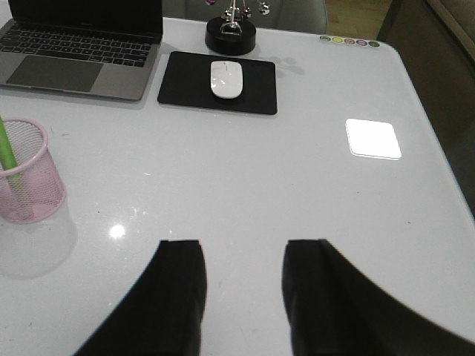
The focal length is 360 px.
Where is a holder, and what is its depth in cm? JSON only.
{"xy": [26, 174], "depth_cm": 39.7}
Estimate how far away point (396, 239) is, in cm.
48.9
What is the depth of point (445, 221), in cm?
51.7
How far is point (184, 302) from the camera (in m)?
0.082
